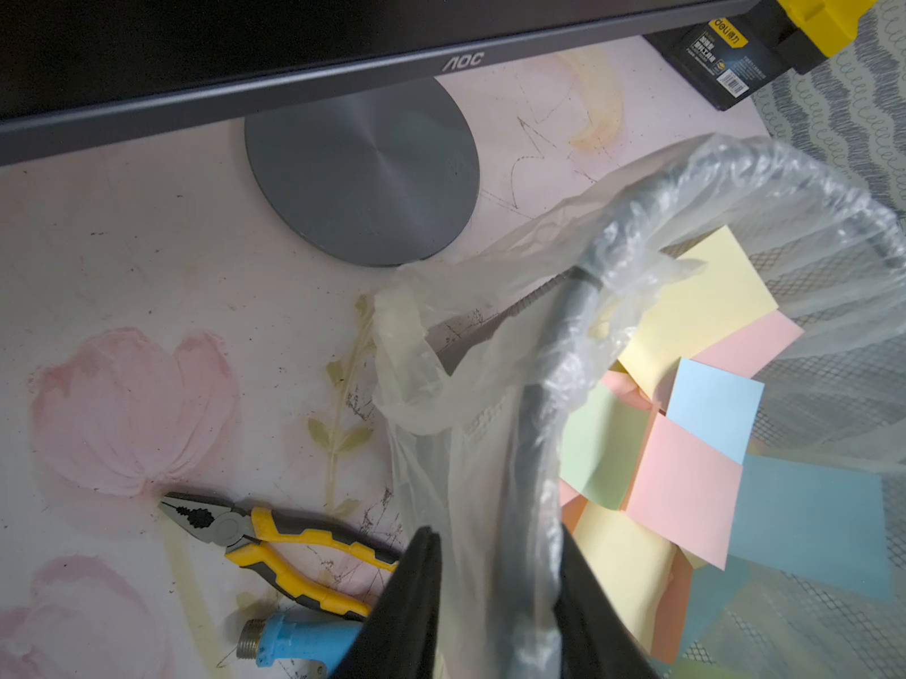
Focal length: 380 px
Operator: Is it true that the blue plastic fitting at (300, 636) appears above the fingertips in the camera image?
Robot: no
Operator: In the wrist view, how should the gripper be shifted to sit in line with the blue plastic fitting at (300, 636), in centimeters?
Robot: left: 12.8 centimeters, then down: 20.0 centimeters
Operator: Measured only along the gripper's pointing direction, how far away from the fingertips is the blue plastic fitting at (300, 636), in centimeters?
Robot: approx. 8.0 centimeters
